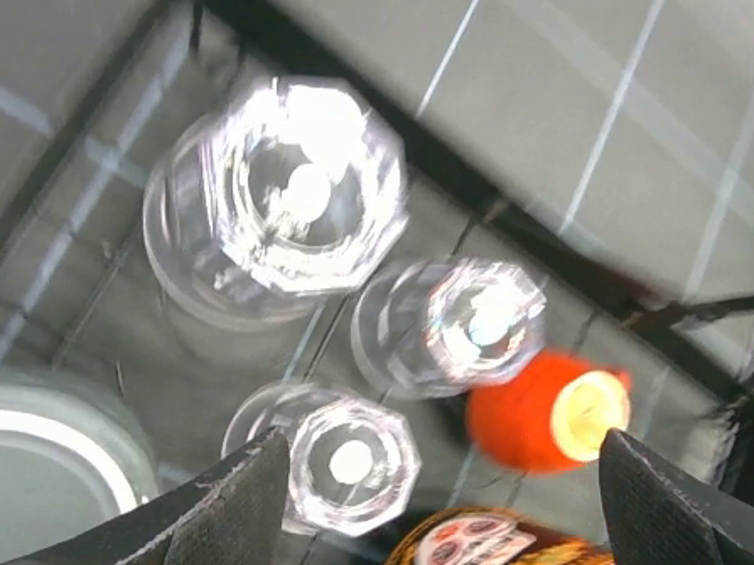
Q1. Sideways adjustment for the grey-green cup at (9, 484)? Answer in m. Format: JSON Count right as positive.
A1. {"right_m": -0.110}

